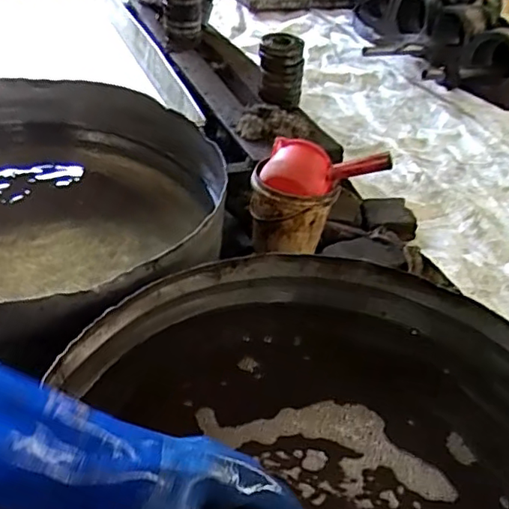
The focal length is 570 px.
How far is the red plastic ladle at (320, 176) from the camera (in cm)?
113.1
